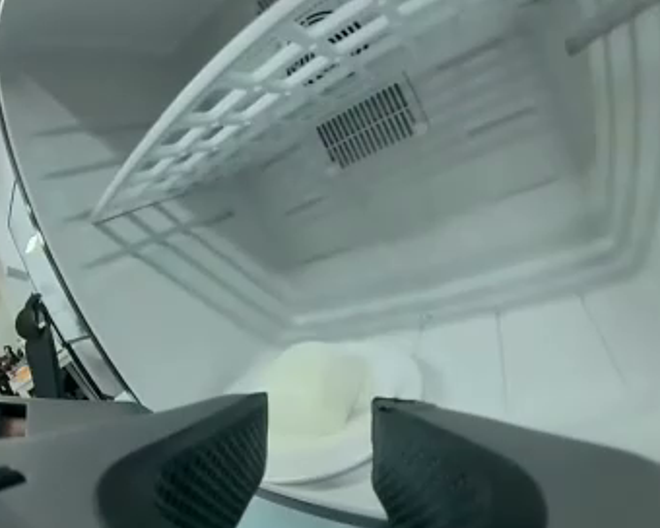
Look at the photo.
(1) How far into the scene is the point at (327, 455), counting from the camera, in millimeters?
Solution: 151 millimeters
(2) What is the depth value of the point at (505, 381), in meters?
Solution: 0.159 meters
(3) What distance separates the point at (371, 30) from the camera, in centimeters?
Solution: 11.5 centimeters
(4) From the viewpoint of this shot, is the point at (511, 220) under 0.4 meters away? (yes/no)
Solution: yes
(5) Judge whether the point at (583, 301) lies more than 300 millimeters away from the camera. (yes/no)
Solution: no
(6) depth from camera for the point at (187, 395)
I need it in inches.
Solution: 8.8 inches
